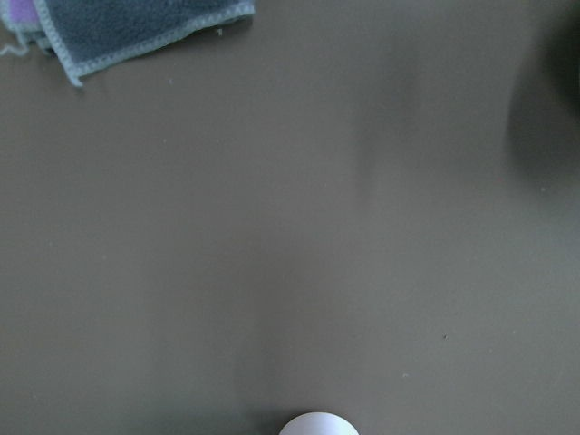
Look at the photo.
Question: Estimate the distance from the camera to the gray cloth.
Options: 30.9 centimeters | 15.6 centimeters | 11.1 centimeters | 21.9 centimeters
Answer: 21.9 centimeters

